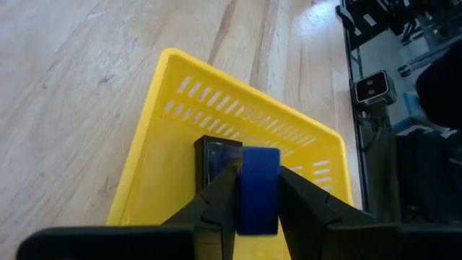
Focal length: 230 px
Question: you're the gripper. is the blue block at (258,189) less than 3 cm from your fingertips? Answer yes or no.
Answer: Yes

